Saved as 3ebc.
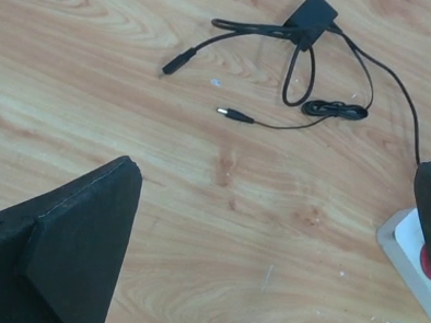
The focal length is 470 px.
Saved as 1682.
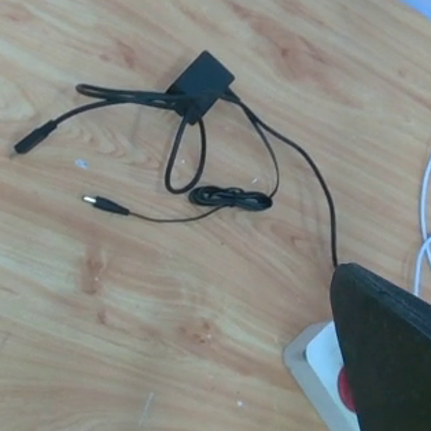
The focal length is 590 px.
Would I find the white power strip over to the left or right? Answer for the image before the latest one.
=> right
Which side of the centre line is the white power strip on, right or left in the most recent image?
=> right
